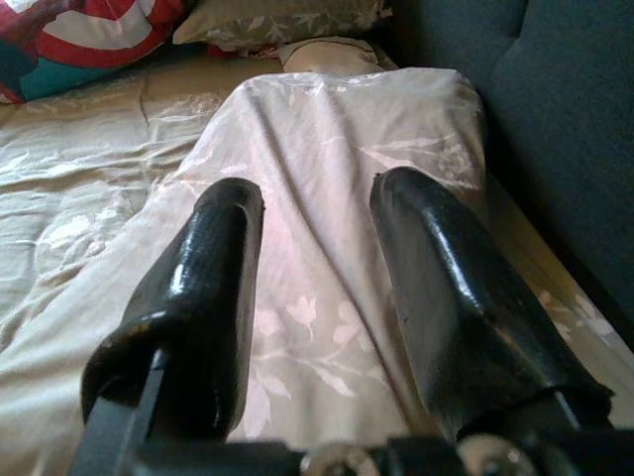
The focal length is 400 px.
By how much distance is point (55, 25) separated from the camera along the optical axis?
2.364 ft

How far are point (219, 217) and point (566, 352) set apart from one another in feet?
0.208

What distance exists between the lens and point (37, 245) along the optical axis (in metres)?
0.549

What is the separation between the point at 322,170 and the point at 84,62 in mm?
651

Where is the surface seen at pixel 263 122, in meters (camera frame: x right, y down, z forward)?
(-0.069, -0.137, 0.487)

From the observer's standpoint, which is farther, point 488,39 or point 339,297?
point 488,39

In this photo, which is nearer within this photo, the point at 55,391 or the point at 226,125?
the point at 55,391

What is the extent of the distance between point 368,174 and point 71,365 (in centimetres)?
29.3

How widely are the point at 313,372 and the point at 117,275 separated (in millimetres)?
210

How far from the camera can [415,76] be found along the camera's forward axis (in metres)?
0.506

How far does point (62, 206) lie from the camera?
0.598 metres

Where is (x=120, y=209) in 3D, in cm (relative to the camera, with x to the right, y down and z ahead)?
(-29.6, -3.7, 58.6)

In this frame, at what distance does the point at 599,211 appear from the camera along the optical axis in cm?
37.4

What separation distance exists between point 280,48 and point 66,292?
641mm

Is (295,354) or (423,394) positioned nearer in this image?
(423,394)

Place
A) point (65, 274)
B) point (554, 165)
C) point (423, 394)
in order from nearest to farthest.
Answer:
point (423, 394), point (554, 165), point (65, 274)

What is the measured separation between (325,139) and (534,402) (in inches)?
15.72

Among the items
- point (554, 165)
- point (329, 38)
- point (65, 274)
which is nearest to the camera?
point (554, 165)

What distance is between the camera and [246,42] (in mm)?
786

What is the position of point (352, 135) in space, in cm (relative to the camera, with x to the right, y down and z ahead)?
(3.6, -10.9, 43.8)

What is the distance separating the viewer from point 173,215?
1.328ft

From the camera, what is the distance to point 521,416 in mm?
68

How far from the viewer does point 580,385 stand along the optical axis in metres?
0.061
